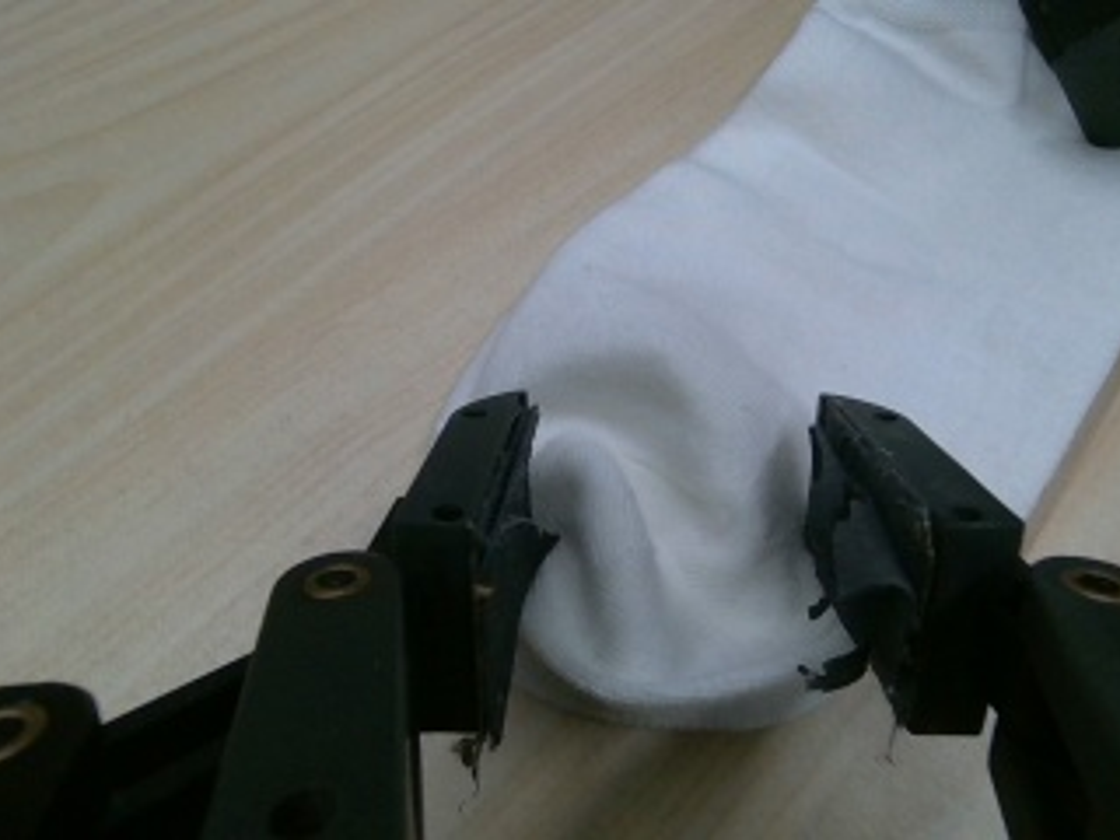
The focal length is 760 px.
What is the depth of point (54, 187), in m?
0.145
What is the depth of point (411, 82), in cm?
16.2
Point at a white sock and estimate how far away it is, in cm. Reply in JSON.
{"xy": [894, 250], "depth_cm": 13.3}
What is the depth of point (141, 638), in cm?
10.5
